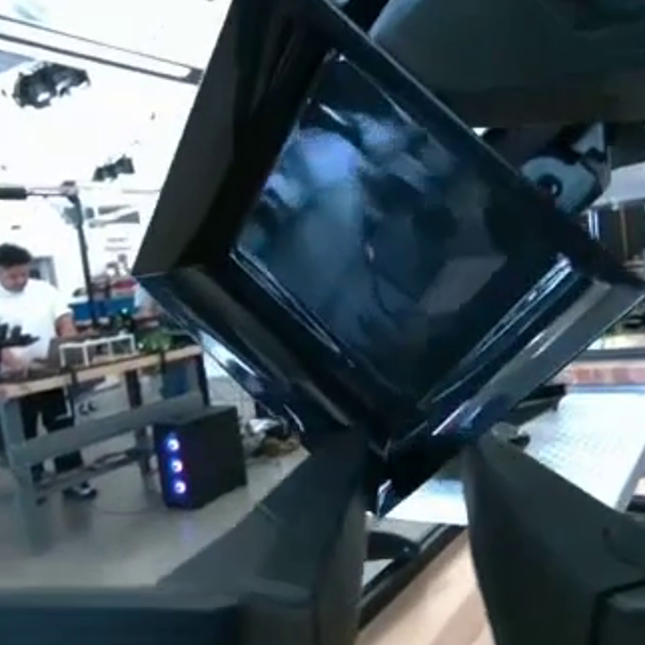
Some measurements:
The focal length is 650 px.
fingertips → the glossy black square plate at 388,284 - 3.1 centimeters.
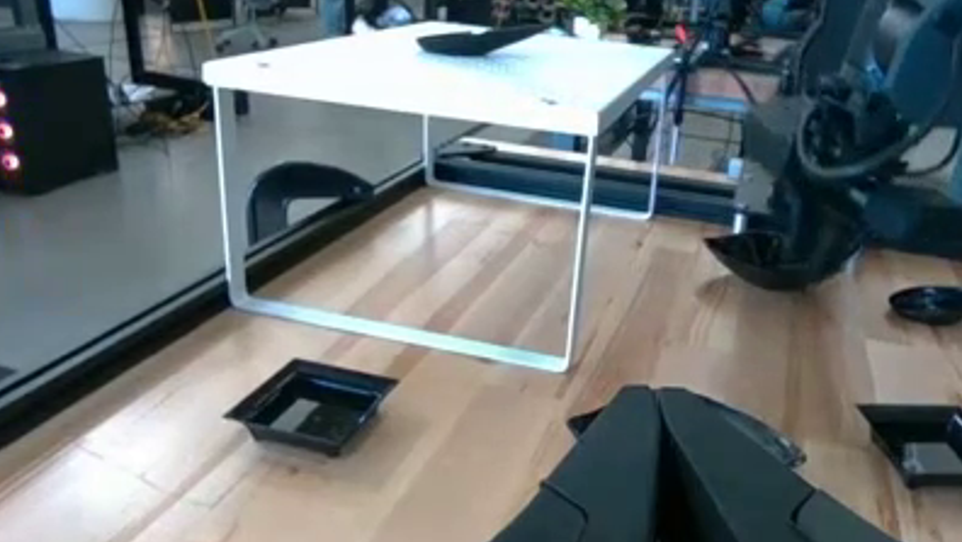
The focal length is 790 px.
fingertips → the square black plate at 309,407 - 33.9 centimeters.
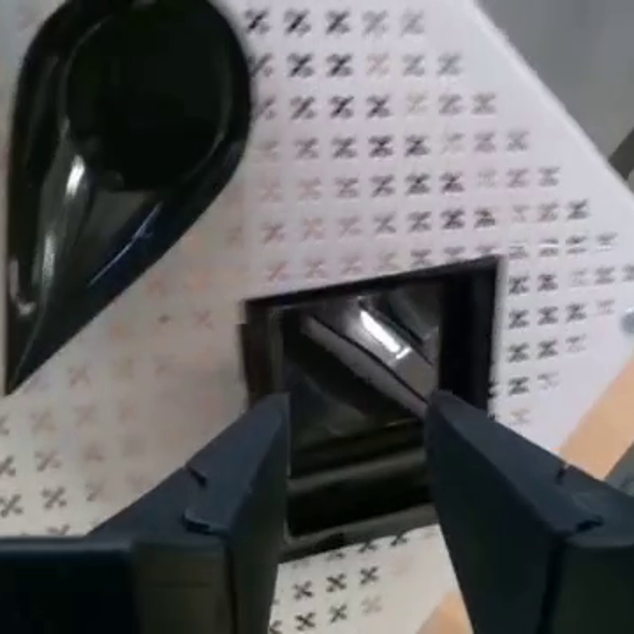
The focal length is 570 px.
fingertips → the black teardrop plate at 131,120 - 8.8 centimeters.
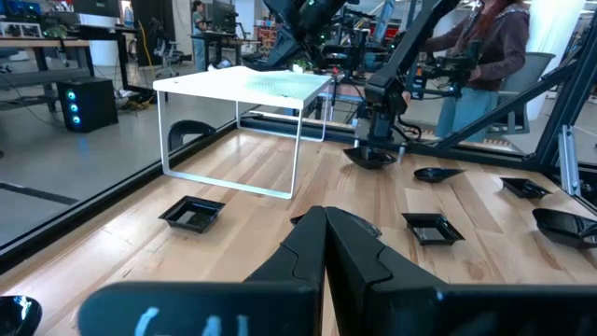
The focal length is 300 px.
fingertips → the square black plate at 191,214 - 33.8 centimeters.
